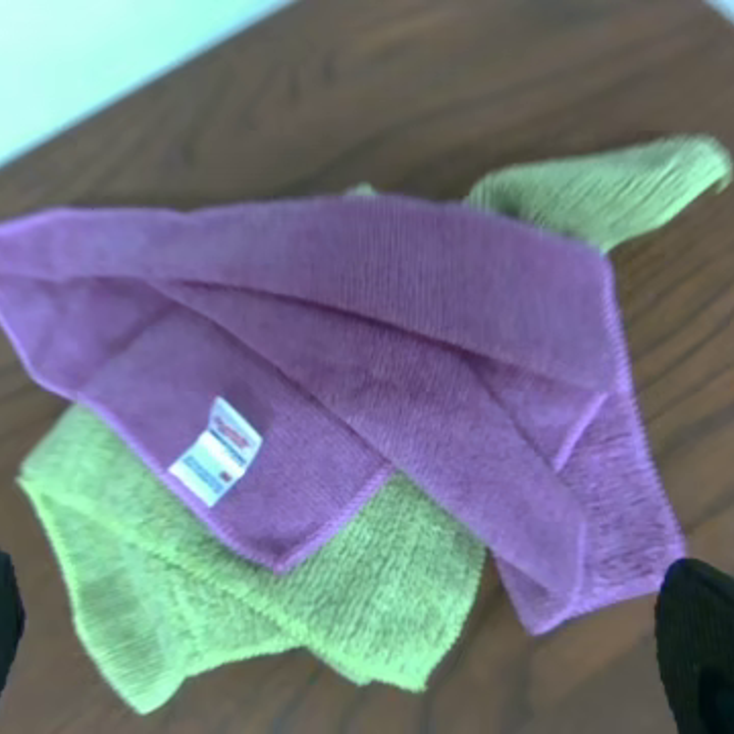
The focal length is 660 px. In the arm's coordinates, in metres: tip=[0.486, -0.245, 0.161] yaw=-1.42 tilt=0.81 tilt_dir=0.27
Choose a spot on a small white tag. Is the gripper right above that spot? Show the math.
Small white tag: at (213, 461)
Going straight down, the gripper lands at: (383, 616)
Error right in the image ≈ -0.057 m
Error up in the image ≈ 0.049 m
Image right, in the arm's axes = (cos(yaw), sin(yaw)) = (cos(-1.42), sin(-1.42)) = (0.150, -0.989)
Image up, in the arm's axes = (-sin(yaw), cos(yaw)) = (0.989, 0.150)
Move = error right × image right + error up × image up = -0.057 × (0.150, -0.989) + 0.049 × (0.989, 0.150) = (0.040, 0.064) m
Target = tip + move = (0.486, -0.245) + (0.040, 0.064) = (0.526, -0.181) m
Distance to move = √(0.040² + 0.064²) = 0.075 m
Lined up (within 0.02 m)? 0.075 ≥ 0.02, so no
